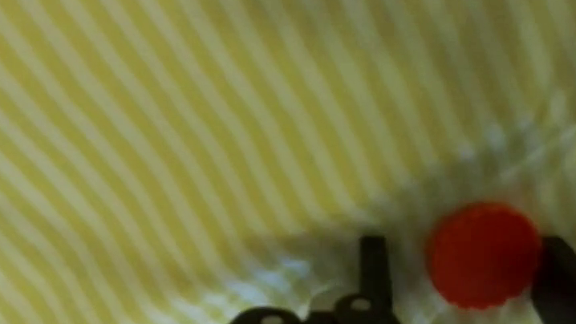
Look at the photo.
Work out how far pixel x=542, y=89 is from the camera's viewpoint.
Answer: Roughly 13.1cm.
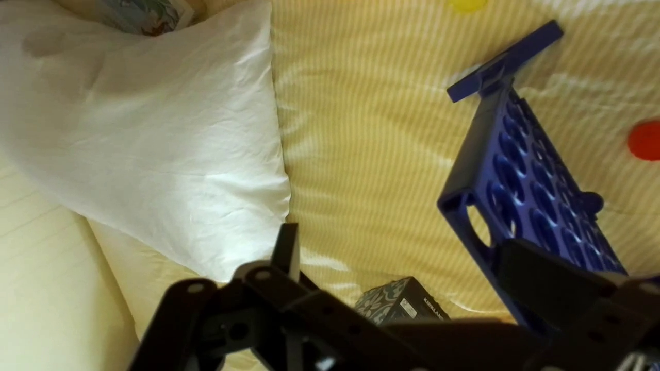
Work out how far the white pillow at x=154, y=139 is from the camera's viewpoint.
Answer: Roughly 41.4cm.
